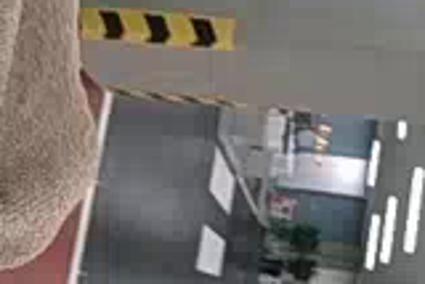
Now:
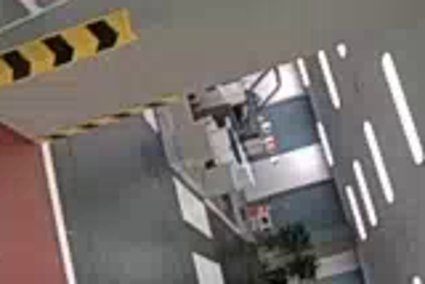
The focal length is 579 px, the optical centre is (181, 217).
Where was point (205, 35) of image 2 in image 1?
[299, 71]
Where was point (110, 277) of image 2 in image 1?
[119, 232]
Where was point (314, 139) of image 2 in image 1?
[365, 155]
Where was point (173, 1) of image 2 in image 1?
[283, 32]
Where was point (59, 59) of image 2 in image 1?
[153, 38]
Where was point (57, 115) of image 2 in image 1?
[130, 79]
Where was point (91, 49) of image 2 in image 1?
[187, 41]
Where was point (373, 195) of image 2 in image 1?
[395, 235]
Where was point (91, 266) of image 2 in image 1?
[106, 219]
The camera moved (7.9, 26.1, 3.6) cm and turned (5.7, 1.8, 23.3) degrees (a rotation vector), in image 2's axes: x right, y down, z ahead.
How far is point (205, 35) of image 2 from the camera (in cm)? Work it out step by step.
Match in image 1: (299, 71)
Lens distortion: small
With the camera's turn undone = (299, 71) rotated by (-5.7, -1.8, -23.3) degrees = (224, 100)
Shift in y = 100 − 35 = 65 px
Pixels from centre = 100 − 217 = -117 px
Depth = (focal length × move down − pixels from centre × move ahead) / shift = (579 × 26.1 − (-117) × 3.6) / 65 = (15111.9 − (-421.2)) / 65 = 15533.1 / 65 = 239.0 cm
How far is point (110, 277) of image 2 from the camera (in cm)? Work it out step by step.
Match in image 1: (119, 232)
Lens distortion: small
With the camera's turn undone = (119, 232) rotated by (-5.7, -1.8, -23.3) degrees = (123, 316)
Shift in y = 316 − 277 = 39 px
Pixels from centre = 316 − 217 = 99 px
Depth = (focal length × move down − pixels from centre × move ahead) / shift = (579 × 26.1 − 99 × 3.6) / 39 = (15111.9 − 356.4) / 39 = 14755.5 / 39 = 378.3 cm
